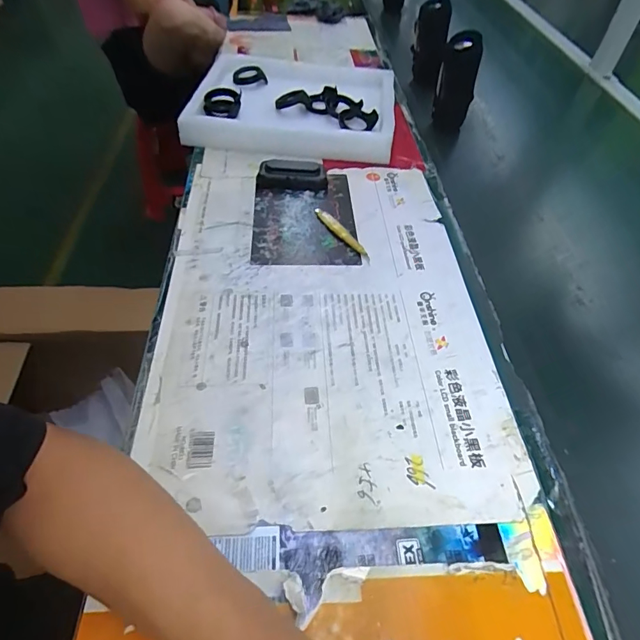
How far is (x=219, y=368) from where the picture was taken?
1.513 feet

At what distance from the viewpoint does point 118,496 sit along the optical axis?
30.7 cm

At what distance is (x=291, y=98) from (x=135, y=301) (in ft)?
2.03

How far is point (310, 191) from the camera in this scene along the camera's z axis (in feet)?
2.21

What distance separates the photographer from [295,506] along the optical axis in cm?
37.2

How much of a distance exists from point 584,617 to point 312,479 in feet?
0.76

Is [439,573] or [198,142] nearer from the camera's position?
[439,573]

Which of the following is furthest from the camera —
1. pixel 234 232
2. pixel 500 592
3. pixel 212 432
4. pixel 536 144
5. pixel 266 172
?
pixel 536 144

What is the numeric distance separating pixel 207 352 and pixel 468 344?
291mm

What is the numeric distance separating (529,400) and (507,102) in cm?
86.3

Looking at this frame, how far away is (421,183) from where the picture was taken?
0.70m

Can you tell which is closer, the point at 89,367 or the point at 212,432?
the point at 212,432

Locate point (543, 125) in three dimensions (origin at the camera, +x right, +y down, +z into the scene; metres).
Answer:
(0.556, -0.485, 1.087)

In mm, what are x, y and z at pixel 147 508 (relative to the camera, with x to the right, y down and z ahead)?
(-121, 132, 305)

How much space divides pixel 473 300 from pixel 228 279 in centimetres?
30.3

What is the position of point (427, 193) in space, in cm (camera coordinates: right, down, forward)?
(16.7, -19.6, 67.5)

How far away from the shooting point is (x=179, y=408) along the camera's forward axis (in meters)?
0.43

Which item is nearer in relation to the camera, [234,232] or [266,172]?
[234,232]

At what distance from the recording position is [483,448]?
41.6 cm

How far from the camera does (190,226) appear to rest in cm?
61.0

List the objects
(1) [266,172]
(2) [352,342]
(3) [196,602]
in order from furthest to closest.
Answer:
(1) [266,172] → (2) [352,342] → (3) [196,602]

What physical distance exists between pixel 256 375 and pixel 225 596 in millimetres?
222

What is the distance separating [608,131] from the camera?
3.841ft
